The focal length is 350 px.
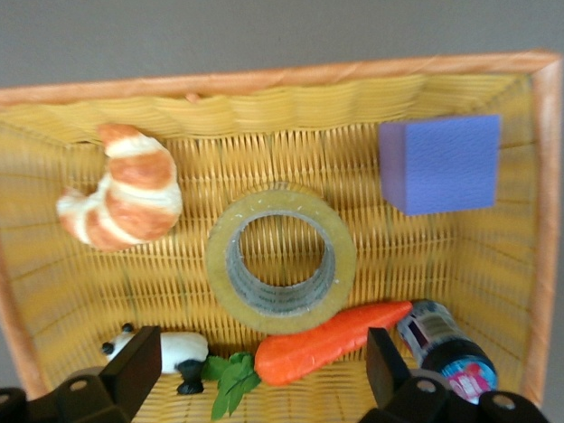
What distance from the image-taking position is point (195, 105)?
0.781 feet

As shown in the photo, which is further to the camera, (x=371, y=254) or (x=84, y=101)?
(x=371, y=254)

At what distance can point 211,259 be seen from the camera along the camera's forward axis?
254mm

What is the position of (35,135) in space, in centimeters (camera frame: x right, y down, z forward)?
(-18.7, -5.8, 26.6)

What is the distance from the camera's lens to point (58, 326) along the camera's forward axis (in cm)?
28.7

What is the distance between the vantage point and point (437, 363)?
0.798 ft

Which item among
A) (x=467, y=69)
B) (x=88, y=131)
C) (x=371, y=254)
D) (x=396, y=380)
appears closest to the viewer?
(x=396, y=380)

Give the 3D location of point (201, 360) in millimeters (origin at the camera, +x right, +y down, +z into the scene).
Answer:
(-69, 127, 298)

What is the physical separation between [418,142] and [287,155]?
0.10 m

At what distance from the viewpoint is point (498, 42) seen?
0.894ft

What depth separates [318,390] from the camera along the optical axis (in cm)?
30.6

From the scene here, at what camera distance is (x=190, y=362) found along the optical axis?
29.4 centimetres

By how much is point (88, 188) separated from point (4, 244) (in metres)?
0.07

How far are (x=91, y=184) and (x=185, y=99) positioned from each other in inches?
4.84

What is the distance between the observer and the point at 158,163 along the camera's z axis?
0.25 metres

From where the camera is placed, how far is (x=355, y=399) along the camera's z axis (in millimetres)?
299

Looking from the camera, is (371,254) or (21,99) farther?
(371,254)

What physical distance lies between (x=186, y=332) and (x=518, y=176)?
294mm

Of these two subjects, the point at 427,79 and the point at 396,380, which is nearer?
the point at 396,380

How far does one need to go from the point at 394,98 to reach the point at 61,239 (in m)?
0.29

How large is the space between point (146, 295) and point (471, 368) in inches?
10.44

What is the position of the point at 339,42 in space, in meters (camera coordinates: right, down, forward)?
(0.045, -0.132, 0.274)

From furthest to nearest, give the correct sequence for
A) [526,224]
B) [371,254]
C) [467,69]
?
[371,254]
[526,224]
[467,69]
